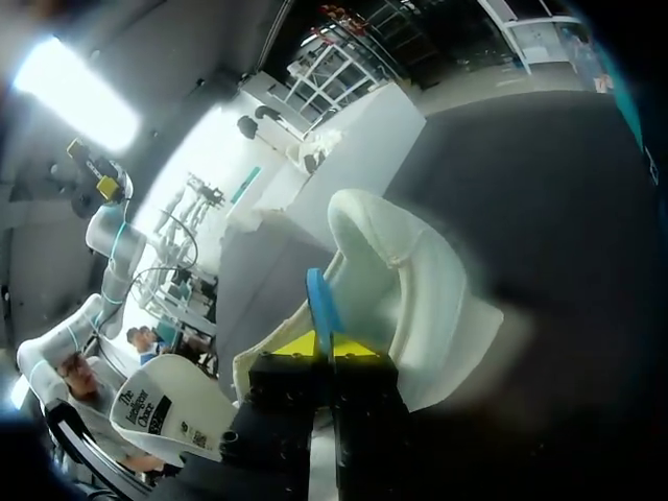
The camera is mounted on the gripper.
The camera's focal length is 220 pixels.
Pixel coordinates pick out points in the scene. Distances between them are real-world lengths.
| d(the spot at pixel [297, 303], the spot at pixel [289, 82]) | 5.26 metres. |
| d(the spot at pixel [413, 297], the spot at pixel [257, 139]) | 4.66 metres. |
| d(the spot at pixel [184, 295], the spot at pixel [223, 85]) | 4.31 metres. |
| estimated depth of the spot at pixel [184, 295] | 3.02 metres. |
